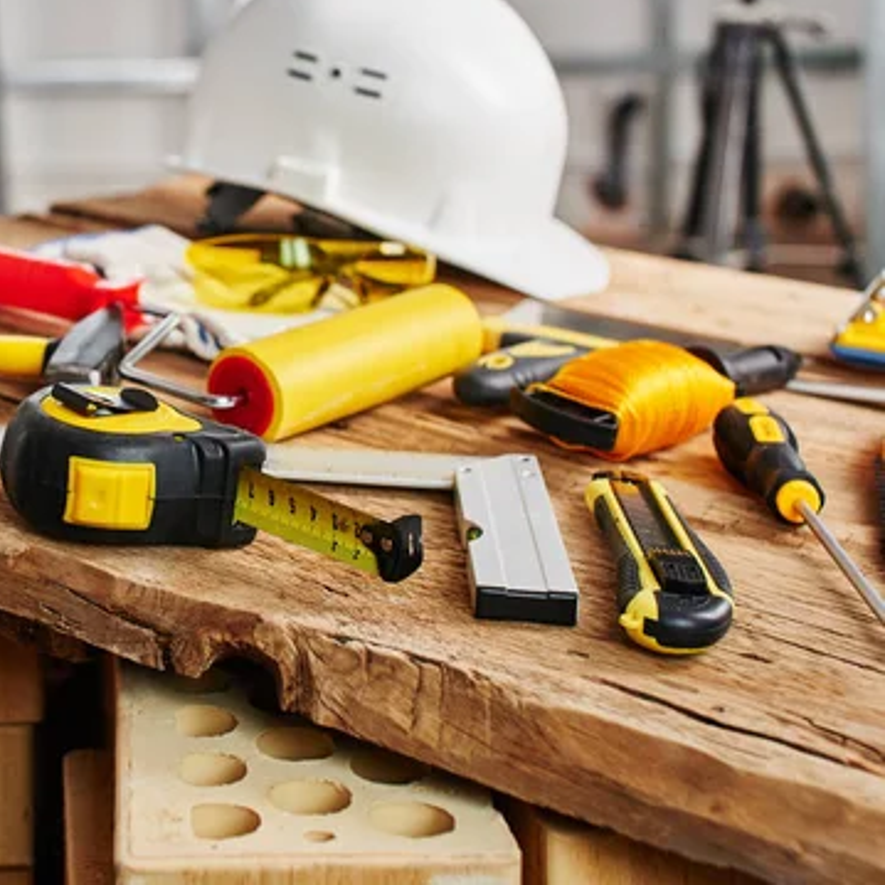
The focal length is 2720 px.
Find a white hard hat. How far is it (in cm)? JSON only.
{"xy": [395, 114], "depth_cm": 138.6}
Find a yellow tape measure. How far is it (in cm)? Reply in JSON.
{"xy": [173, 484], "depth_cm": 96.7}
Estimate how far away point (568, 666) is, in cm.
89.2
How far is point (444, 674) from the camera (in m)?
0.888
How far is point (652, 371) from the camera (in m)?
1.098
